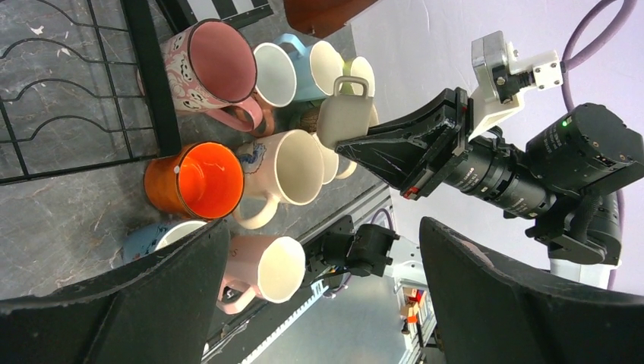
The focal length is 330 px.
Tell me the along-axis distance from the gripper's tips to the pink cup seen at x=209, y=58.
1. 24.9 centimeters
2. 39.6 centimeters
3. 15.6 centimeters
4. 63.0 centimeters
1.
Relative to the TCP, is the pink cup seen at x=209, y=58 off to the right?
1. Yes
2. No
2.
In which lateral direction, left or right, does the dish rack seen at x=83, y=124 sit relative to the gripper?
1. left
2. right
1.
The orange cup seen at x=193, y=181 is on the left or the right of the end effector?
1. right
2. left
2.
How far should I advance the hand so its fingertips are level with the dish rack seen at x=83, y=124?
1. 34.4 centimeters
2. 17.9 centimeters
2.
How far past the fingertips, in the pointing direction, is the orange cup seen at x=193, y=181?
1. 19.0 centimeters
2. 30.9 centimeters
1.
